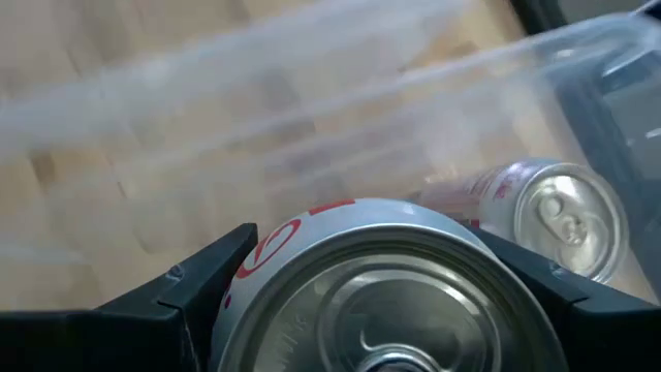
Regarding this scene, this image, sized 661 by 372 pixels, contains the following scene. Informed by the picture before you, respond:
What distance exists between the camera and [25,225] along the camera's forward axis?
21.7 cm

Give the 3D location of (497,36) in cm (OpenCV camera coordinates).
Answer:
(15.1, -13.4, 30.0)

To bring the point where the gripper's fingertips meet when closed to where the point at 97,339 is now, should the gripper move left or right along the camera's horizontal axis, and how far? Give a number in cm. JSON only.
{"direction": "left", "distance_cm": 4.0}

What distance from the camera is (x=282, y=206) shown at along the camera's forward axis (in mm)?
247

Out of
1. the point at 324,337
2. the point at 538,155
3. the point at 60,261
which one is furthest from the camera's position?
the point at 538,155

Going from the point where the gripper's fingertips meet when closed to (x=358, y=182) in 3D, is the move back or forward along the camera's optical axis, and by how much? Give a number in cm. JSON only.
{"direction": "forward", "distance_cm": 15.0}

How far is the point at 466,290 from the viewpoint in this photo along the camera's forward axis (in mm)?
65

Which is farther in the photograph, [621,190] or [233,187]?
[621,190]

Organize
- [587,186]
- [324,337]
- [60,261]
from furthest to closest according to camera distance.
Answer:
1. [60,261]
2. [587,186]
3. [324,337]

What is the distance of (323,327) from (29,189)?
254 mm

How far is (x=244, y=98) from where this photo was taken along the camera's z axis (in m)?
0.25

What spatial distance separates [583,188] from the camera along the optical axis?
148 mm

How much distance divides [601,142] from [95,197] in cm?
41.7

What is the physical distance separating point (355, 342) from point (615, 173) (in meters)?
0.35

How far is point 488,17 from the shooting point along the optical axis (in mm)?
301

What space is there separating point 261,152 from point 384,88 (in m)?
0.11

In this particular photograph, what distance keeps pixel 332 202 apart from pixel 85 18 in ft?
0.74

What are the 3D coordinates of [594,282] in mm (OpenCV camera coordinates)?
(53, 20, 67)

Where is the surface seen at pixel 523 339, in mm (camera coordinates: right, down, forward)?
(37, 30, 64)

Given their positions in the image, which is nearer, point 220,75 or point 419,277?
point 419,277

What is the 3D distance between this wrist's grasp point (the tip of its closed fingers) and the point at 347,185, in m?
0.15

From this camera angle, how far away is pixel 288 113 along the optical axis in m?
0.26

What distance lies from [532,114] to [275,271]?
31.0 centimetres

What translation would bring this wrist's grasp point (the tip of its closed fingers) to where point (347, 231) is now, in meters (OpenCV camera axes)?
(-0.007, -0.009, -0.044)

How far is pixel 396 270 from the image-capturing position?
0.07m

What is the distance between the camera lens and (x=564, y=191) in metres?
0.14

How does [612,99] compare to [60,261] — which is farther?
[612,99]
